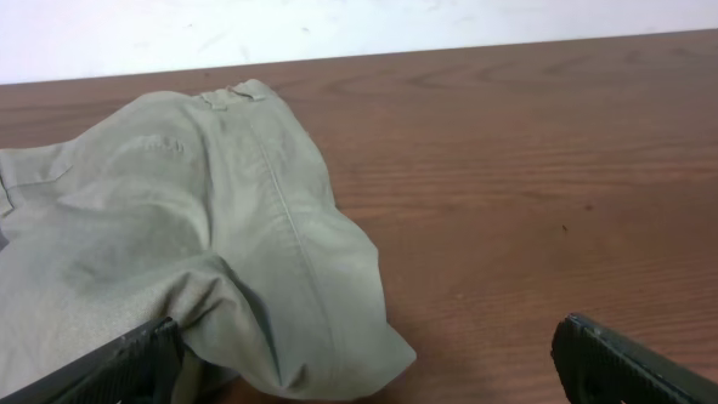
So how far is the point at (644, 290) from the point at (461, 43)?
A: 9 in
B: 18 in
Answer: B: 18 in
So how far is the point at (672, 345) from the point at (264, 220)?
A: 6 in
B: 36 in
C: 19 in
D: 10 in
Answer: D: 10 in
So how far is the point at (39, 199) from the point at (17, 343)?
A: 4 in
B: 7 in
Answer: B: 7 in
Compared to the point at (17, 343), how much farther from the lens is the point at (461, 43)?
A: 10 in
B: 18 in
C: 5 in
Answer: B: 18 in
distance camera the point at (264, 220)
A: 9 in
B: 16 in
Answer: A: 9 in
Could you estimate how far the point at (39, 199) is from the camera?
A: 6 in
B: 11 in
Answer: B: 11 in
